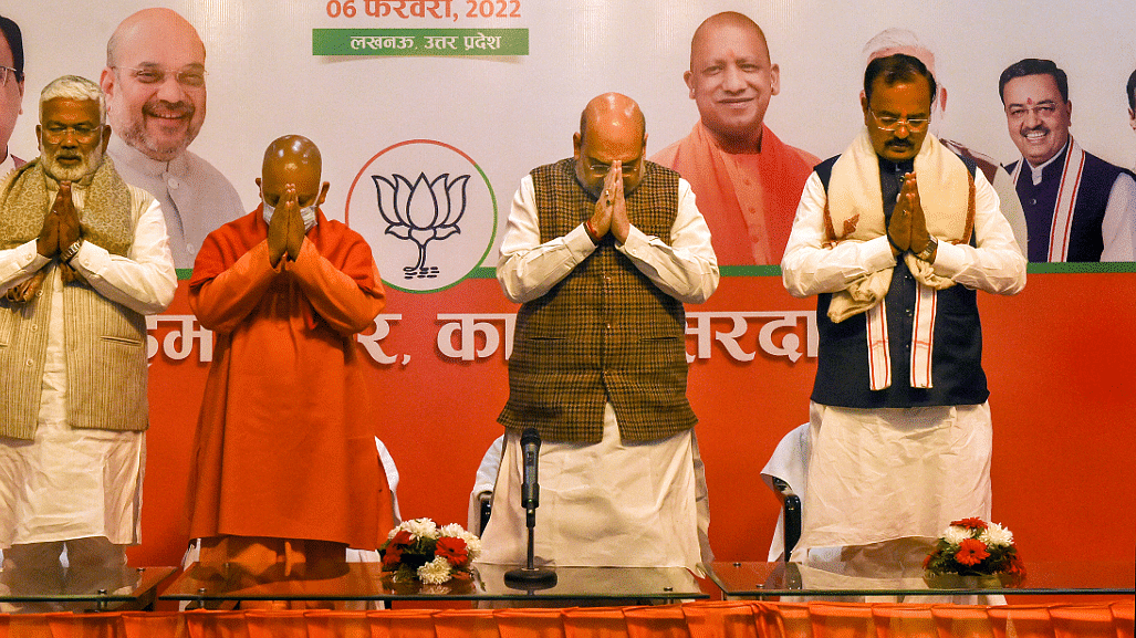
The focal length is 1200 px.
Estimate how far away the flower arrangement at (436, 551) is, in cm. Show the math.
Opposite edges: (379, 546), (477, 556)
Physical size parallel to the image plane: about 25.3 cm
Apparent size = sqrt((477 - 379)^2 + (556 - 546)^2) = 99 px
Depth = focal length * physical size / apparent size = 1200 * 25.3 / 99 = 306.7 cm
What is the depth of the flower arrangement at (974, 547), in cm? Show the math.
Opposite edges: (922, 564), (1024, 567)
Physical size parallel to the image plane: about 26.1 cm
Apparent size = sqrt((1024 - 922)^2 + (567 - 564)^2) = 102 px
Depth = focal length * physical size / apparent size = 1200 * 26.1 / 102 = 307.1 cm
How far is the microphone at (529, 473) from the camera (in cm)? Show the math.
Opposite edges: (530, 427), (530, 509)
Physical size parallel to the image plane: about 21.1 cm
Apparent size = 509 - 427 = 82 px
Depth = focal length * physical size / apparent size = 1200 * 21.1 / 82 = 308.8 cm
